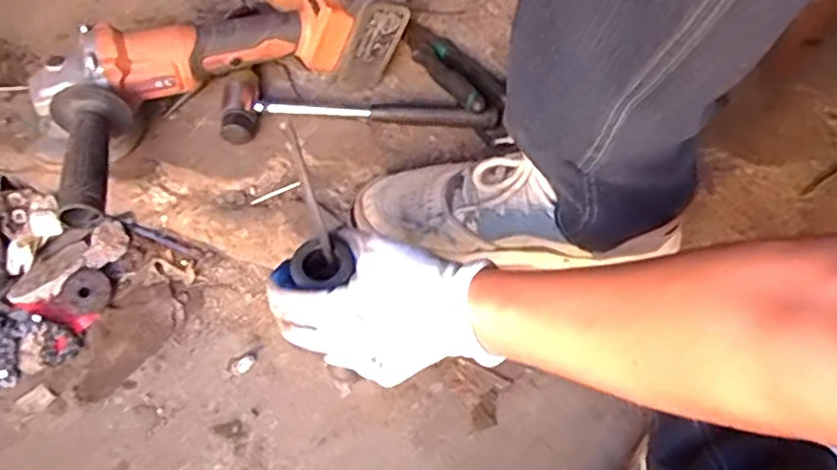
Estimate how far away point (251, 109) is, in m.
0.622
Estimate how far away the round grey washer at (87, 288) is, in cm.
60.7
